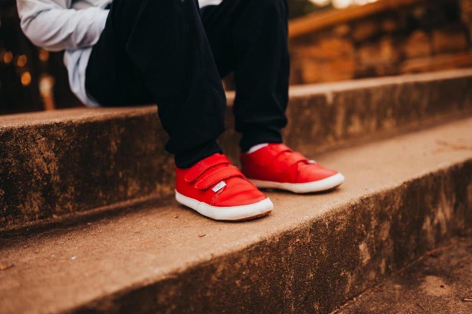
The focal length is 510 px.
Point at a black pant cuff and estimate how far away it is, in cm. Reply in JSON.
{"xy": [196, 154], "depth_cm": 84.5}
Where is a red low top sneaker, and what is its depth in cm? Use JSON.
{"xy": [287, 170], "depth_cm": 93.5}
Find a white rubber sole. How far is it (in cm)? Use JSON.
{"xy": [227, 210], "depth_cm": 79.0}
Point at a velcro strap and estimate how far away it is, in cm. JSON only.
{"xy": [217, 177], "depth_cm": 82.5}
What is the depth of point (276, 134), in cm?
97.8
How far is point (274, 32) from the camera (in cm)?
95.9
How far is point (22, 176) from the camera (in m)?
0.88
